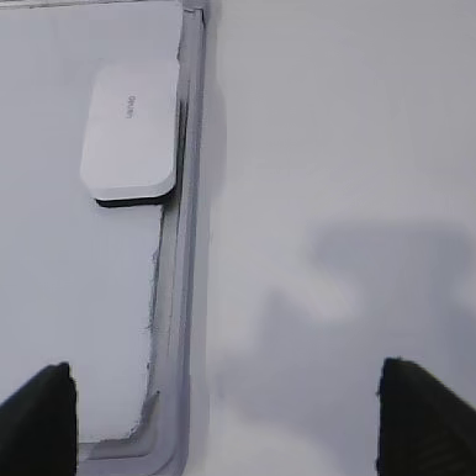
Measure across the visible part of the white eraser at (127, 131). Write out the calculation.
Physical span ≈ 6.2 cm
Edge pixels: (86, 130), (176, 133)
Apparent span = √((176 - 86)² + (133 - 130)²) = 90 px
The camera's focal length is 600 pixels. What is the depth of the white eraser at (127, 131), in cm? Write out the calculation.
Depth = focal length × physical span / apparent span = 600 × 6.2 / 90 = 41.3 cm
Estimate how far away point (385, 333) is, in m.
0.350
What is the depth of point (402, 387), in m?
0.103
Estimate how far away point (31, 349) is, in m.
0.348
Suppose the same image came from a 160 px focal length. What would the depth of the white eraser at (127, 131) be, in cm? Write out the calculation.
Depth = focal length × physical span / apparent span = 160 × 6.2 / 90 = 11.0 cm
